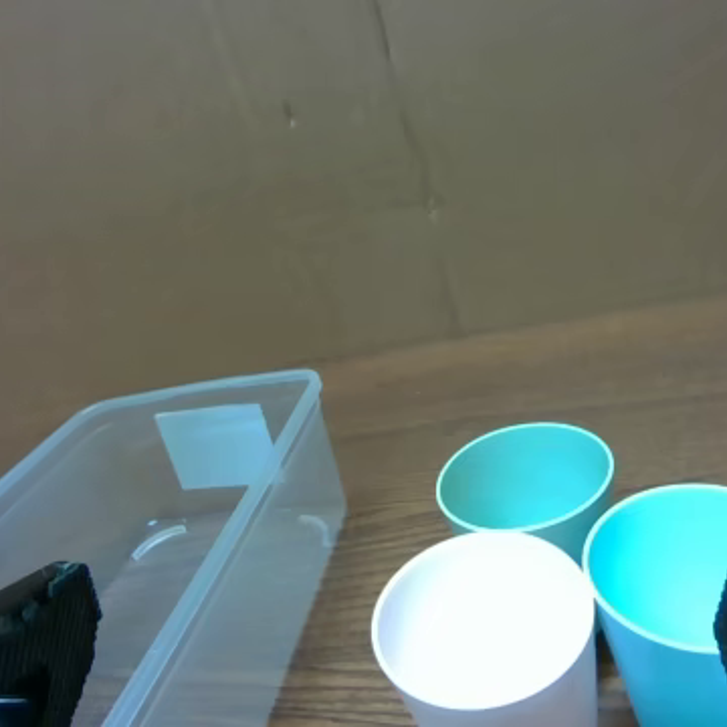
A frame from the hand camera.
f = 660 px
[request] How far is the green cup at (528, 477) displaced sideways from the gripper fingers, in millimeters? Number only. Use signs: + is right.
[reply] +63
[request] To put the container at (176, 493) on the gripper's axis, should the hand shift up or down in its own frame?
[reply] down
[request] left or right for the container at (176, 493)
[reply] left
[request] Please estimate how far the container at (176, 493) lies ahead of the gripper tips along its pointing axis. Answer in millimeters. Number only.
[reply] 314
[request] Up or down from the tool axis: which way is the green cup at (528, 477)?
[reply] down
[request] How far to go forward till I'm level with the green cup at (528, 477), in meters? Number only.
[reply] 0.202
